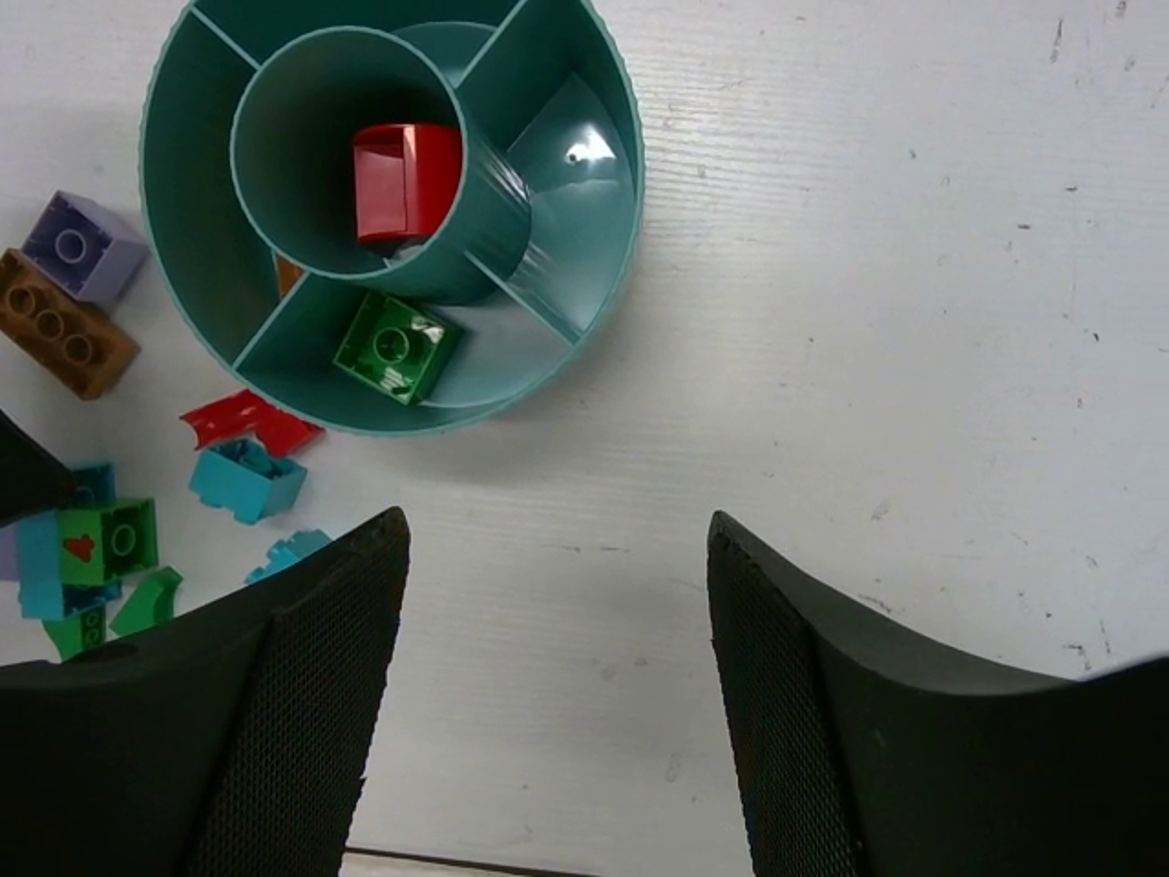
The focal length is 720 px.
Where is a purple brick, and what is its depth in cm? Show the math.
Pixel: (83, 245)
Endpoints: (60, 286), (109, 213)
Size in pixels = sqrt((109 - 60)^2 + (286 - 213)^2) = 88 px
True size ≈ 3.6 cm
Distance = focal length * true size / size in pixels = 720 * 3.6 / 88 = 29.5 cm
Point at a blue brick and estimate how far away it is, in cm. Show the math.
Pixel: (238, 475)
Endpoints: (199, 458), (292, 504)
Size in pixels = sqrt((292 - 199)^2 + (504 - 458)^2) = 104 px
True size ≈ 4.2 cm
Distance = focal length * true size / size in pixels = 720 * 4.2 / 104 = 29.1 cm
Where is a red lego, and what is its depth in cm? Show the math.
Pixel: (408, 165)
Endpoints: (406, 125), (412, 238)
Size in pixels = sqrt((412 - 406)^2 + (238 - 125)^2) = 113 px
True size ≈ 3.2 cm
Distance = focal length * true size / size in pixels = 720 * 3.2 / 113 = 20.4 cm
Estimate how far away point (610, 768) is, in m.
0.322
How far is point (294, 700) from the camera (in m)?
0.093
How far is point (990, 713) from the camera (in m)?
0.045
